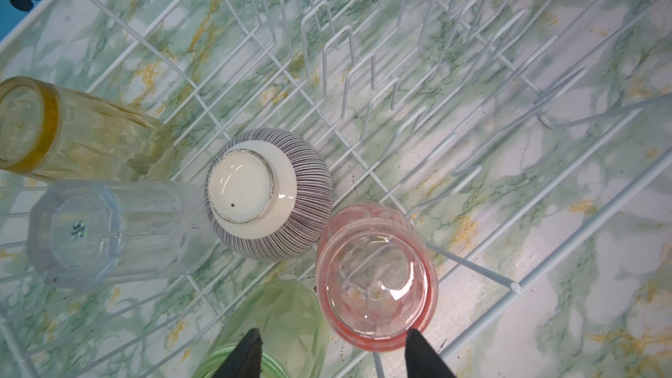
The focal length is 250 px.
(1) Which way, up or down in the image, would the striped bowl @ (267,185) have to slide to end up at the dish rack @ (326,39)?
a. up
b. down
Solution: a.
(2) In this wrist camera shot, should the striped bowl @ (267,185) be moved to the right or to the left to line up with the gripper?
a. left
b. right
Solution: b.
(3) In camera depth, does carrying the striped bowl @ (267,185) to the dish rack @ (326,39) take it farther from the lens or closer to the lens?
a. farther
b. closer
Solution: a.
